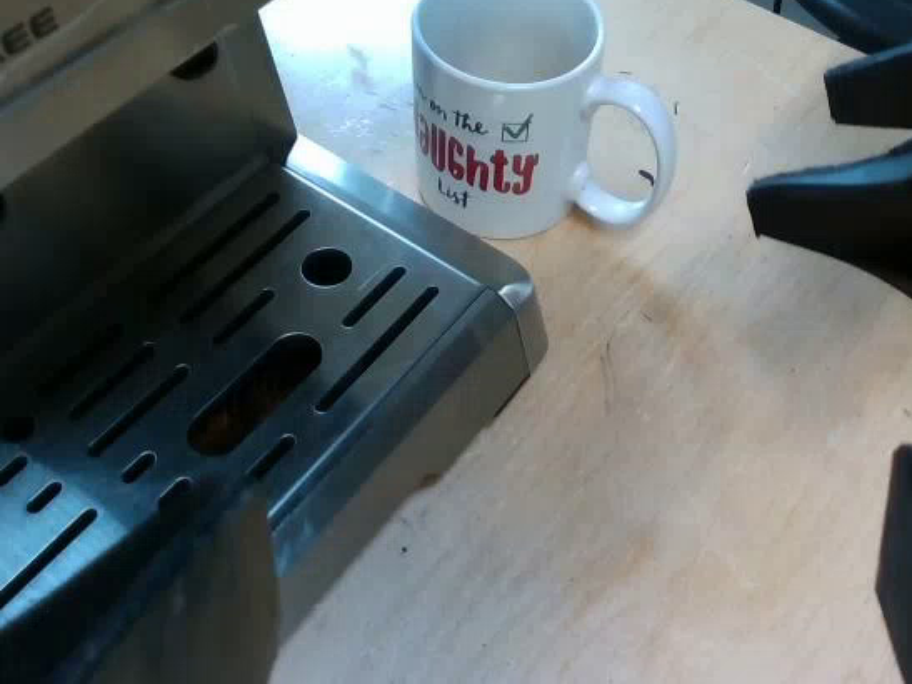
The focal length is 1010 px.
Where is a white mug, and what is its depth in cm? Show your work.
Position in the image: (491, 132)
Edge pixels: (414, 107), (652, 92)
Apparent size = sqrt((652 - 414)^2 + (107 - 92)^2) = 238 px
True size ≈ 10.1 cm
Depth = focal length * true size / apparent size = 1010 * 10.1 / 238 = 42.9 cm
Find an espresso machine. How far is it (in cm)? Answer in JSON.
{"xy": [254, 346], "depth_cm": 35.8}
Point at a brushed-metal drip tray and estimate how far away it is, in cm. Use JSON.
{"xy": [287, 342], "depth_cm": 36.2}
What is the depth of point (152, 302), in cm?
36.5
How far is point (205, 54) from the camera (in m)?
0.261
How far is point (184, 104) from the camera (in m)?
0.358
